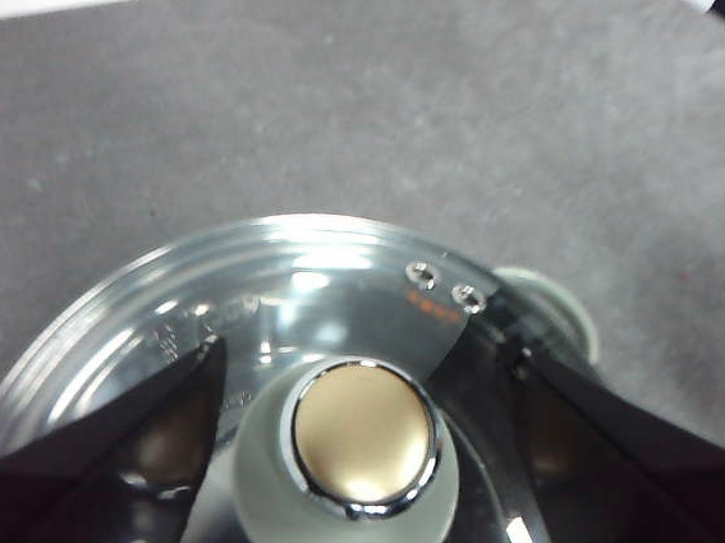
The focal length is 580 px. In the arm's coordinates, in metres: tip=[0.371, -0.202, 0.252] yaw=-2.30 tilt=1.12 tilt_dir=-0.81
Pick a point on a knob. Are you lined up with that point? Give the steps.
Knob: pixel (361, 433)
Spot straight below the gripper: (340, 430)
Offset right in the picture ≈ 0.006 m
Offset up in the picture ≈ 0.000 m
Picture right, in the arm's axes = (cos(yaw), sin(yaw)) = (cos(-2.30), sin(-2.30)) = (-0.666, -0.746)
Picture up, in the arm's axes = (-sin(yaw), cos(yaw)) = (0.746, -0.666)
Move = offset right * picture right + offset up * picture up = 0.006 * (-0.666, -0.746) + 0.000 * (0.746, -0.666) = (-0.004, -0.004) m
Target = tip + move = (0.371, -0.202) + (-0.004, -0.004) = (0.367, -0.206) m
Length of the move = sqrt((-0.004)^2 + (-0.004)^2) = 0.006 m
Lined up (within 0.02 m)? 0.006 < 0.02, so yes
